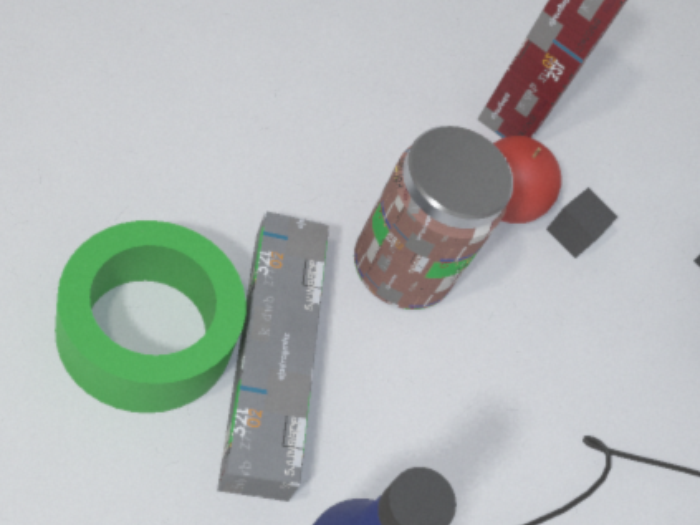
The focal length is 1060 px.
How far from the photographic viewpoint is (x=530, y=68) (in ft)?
2.625

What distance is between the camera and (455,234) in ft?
2.194

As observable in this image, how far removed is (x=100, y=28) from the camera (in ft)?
2.666

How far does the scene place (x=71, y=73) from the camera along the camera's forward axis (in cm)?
78.6

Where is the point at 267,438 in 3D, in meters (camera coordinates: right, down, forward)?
(-0.050, 0.107, 0.648)

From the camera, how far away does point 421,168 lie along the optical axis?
664 millimetres

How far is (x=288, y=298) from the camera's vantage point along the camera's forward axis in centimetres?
70.0

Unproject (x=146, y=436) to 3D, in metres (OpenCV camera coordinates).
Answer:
(-0.126, 0.108, 0.666)

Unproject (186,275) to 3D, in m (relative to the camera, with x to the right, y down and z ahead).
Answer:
(-0.107, 0.009, 0.701)

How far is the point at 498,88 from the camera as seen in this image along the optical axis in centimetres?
83.2

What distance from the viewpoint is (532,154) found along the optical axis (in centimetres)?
78.2

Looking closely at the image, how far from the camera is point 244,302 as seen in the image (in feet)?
2.216
